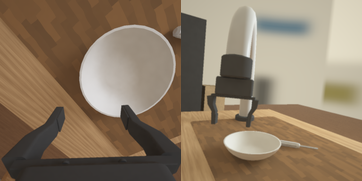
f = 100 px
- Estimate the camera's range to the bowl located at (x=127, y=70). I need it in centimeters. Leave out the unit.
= 18.1
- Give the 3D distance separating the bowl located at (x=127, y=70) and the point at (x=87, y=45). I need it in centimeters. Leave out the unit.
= 8.3
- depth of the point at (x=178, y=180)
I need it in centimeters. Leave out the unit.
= 162.6
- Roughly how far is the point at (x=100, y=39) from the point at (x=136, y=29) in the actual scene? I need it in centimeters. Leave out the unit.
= 4.8
